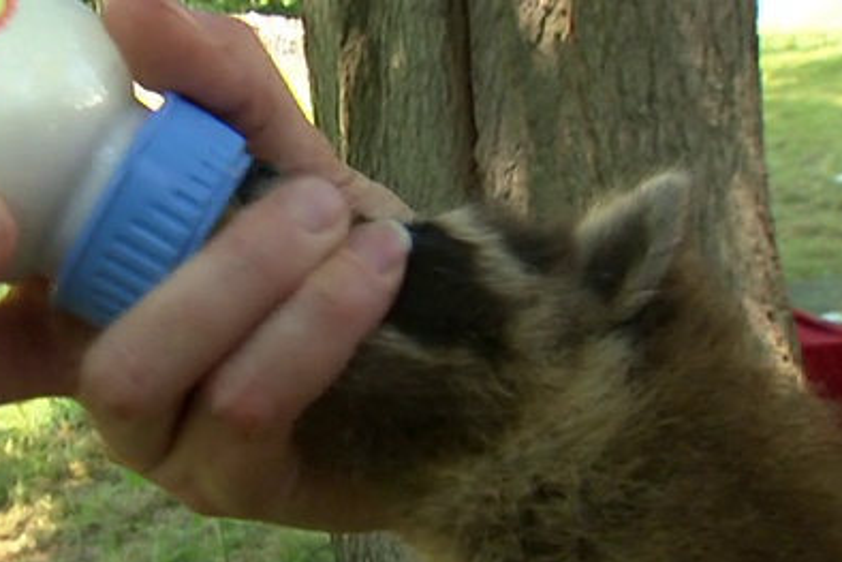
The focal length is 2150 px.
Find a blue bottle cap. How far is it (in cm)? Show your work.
Position in the image: (152, 210)
Endpoints: (78, 315), (219, 120)
Size in pixels = sqrt((219 - 78)^2 + (315 - 120)^2) = 241 px
Physical size: about 4.2 cm
Distance from the camera = focal length * physical size / size in pixels = 2150 * 4.2 / 241 = 37.5 cm
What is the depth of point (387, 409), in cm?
40.5
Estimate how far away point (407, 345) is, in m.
0.400
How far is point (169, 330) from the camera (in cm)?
38.1
